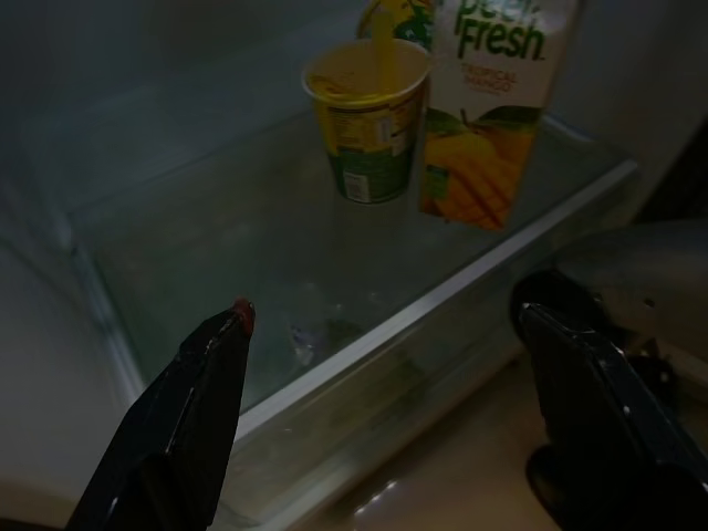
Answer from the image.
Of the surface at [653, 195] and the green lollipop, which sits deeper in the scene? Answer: green lollipop not found
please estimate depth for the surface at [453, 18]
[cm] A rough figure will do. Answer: roughly 23 centimeters
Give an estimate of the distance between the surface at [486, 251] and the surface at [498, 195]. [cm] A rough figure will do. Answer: roughly 5 centimeters
